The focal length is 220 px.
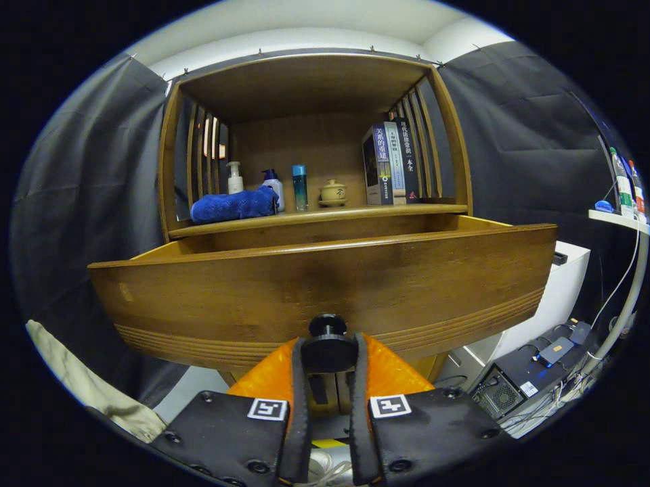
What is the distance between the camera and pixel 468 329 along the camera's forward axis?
154 millimetres

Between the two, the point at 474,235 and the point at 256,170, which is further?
the point at 256,170

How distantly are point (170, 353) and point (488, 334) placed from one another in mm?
314

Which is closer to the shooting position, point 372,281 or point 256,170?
point 372,281

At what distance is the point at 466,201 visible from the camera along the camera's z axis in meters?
0.308

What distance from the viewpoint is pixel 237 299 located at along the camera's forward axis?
141 millimetres

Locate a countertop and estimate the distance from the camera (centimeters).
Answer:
[323, 216], 30.6 centimeters

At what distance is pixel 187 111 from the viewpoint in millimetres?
806

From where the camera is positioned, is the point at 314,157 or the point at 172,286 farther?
the point at 314,157

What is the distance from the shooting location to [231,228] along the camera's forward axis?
1.000 ft

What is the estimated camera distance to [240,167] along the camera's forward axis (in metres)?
0.584

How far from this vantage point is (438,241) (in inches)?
5.41

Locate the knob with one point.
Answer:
(328, 341)

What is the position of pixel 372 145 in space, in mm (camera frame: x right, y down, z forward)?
(114, -279, 487)

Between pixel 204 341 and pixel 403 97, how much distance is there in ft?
2.245

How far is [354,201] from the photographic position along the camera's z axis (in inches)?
24.82

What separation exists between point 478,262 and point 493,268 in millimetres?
22

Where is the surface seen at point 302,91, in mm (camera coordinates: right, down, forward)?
(-55, -427, 416)

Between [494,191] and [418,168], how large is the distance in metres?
0.795
